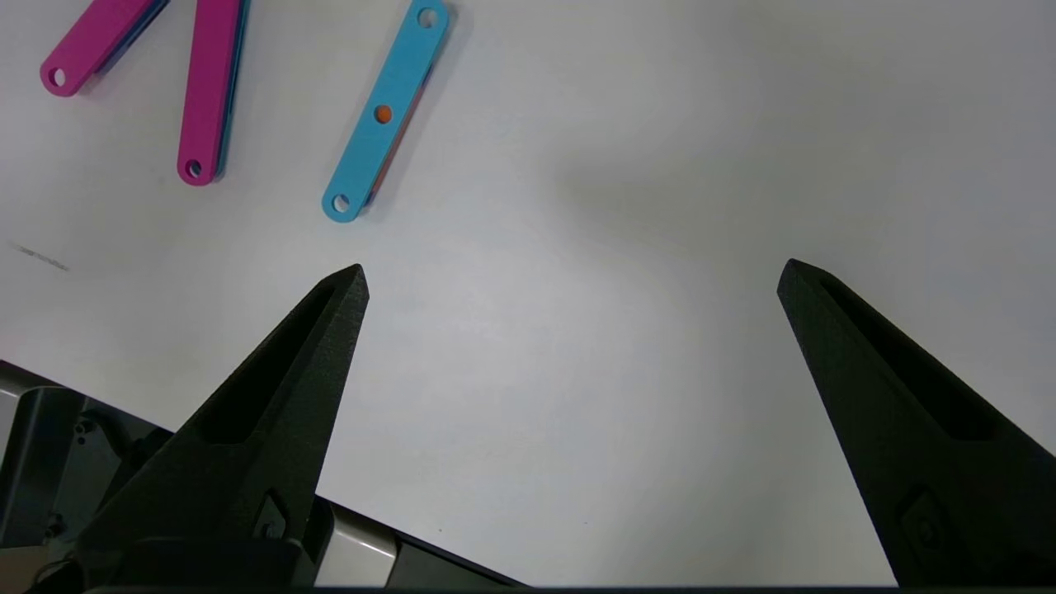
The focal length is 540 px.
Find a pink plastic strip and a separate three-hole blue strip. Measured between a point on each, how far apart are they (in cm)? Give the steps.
Pink plastic strip: pixel (207, 110), depth ≈ 27.7 cm
Separate three-hole blue strip: pixel (416, 46), depth ≈ 26.0 cm
Gap in the image plane ≈ 11.5 cm
Depth gap = 27.7 - 26.0 = 1.7 cm
Distance = sqrt(gap in the image plane^2 + depth gap^2) = sqrt(11.5^2 + 1.7^2) = 11.6 cm
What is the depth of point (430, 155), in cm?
28.1
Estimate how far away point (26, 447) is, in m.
0.420
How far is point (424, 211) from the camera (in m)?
0.287
